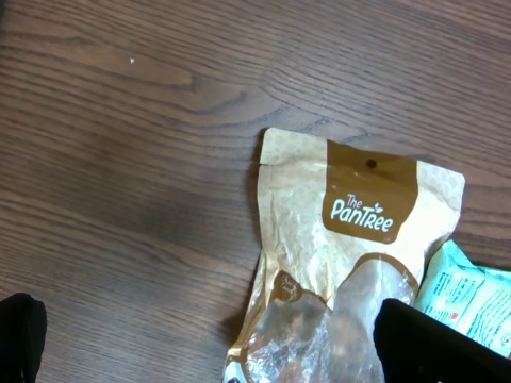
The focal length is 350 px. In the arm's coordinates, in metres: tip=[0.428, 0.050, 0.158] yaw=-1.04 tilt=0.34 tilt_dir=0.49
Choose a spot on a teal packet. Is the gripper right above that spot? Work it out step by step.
Teal packet: at (482, 299)
Going straight down, the gripper lands at: (201, 212)
Gap right in the image ≈ 0.198 m
Gap up in the image ≈ -0.056 m
Image right, in the arm's axes = (cos(yaw), sin(yaw)) = (cos(-1.04), sin(-1.04)) = (0.506, -0.862)
Image up, in the arm's axes = (-sin(yaw), cos(yaw)) = (0.862, 0.506)
Move = gap right · image right + gap up · image up = 0.198 · (0.506, -0.862) + (-0.056) · (0.862, 0.506) = (0.052, -0.199) m
Goal = tip + move = (0.428, 0.050) + (0.052, -0.199) = (0.480, -0.149) m
Length of the move = √(0.052² + (-0.199)²) = 0.206 m
Lined up (within 0.02 m)? 0.206 ≥ 0.02, so no
